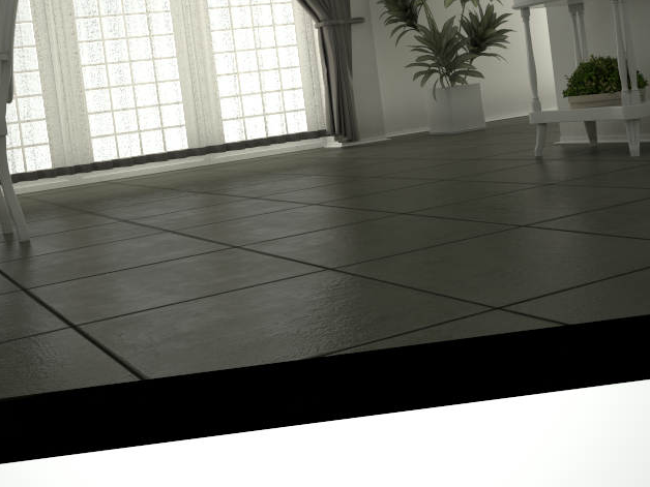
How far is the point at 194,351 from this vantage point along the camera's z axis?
1615 millimetres

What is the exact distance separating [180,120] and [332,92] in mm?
1133

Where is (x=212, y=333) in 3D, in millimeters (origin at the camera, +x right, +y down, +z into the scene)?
(-208, 165, 1721)

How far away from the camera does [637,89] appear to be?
3.76 metres

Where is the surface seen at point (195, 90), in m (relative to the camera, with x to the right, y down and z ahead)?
(-0.91, -1.06, 6.29)

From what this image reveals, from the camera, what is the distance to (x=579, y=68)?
160 inches

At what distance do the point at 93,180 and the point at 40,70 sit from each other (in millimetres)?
913

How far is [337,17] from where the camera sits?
21.7 ft

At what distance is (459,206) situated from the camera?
2.98 meters

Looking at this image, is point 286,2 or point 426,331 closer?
point 426,331

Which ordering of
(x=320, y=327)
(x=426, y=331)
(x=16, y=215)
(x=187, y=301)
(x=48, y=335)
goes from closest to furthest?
(x=426, y=331) < (x=320, y=327) < (x=48, y=335) < (x=187, y=301) < (x=16, y=215)

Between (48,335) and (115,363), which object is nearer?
(115,363)

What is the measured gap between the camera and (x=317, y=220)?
3056 millimetres

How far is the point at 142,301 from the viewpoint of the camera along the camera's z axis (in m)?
2.09

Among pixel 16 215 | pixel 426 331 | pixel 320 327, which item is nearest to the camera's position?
pixel 426 331

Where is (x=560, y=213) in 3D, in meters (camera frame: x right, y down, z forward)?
(0.66, -0.09, 2.59)

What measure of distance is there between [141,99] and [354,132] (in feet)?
5.25

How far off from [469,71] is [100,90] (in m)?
2.74

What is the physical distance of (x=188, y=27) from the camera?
6.23 m

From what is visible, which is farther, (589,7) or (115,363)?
(589,7)

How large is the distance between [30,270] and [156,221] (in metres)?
0.88

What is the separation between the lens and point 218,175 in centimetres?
564

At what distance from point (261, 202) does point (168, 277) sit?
1.51 meters
